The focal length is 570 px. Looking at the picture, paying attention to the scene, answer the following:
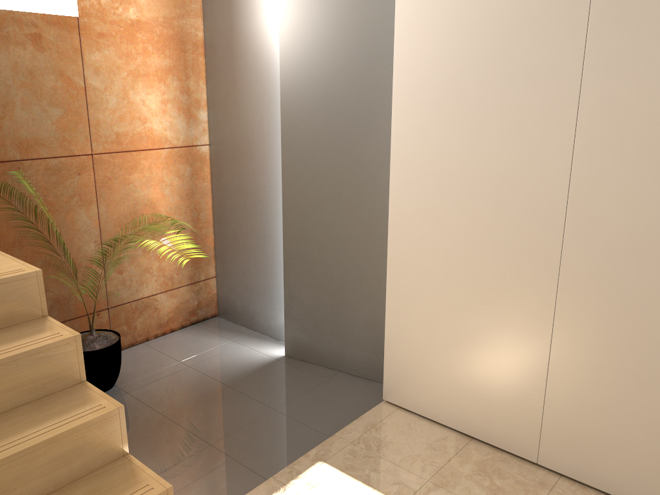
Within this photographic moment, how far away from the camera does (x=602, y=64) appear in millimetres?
1951

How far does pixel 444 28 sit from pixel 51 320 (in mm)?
1883

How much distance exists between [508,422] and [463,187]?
40.6 inches

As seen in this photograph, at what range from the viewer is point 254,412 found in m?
2.87

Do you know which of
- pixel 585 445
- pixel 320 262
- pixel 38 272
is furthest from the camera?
pixel 320 262

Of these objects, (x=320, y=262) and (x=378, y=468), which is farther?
(x=320, y=262)

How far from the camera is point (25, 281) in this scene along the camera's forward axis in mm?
2045

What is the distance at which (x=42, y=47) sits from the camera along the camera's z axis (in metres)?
2.89

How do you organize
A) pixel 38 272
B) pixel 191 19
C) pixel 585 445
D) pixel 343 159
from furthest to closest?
pixel 191 19 → pixel 343 159 → pixel 585 445 → pixel 38 272

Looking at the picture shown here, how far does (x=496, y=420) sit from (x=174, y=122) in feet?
8.24

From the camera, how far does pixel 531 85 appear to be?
2.12m

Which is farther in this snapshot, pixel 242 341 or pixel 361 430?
pixel 242 341

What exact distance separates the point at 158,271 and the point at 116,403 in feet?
6.06

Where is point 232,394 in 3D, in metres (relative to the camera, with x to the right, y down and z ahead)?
(-0.52, 0.78, 3.04)

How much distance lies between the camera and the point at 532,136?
2.16 meters

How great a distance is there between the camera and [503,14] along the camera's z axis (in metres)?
2.14

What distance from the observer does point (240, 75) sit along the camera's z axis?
3.44 m

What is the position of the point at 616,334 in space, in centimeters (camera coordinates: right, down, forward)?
(105, 32, 210)

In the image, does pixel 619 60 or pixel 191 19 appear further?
pixel 191 19

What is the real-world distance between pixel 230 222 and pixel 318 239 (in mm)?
868

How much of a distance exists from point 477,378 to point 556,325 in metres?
0.46

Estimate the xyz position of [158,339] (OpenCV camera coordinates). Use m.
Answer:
(-1.11, 0.60, 3.71)

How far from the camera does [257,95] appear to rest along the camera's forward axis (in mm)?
3381
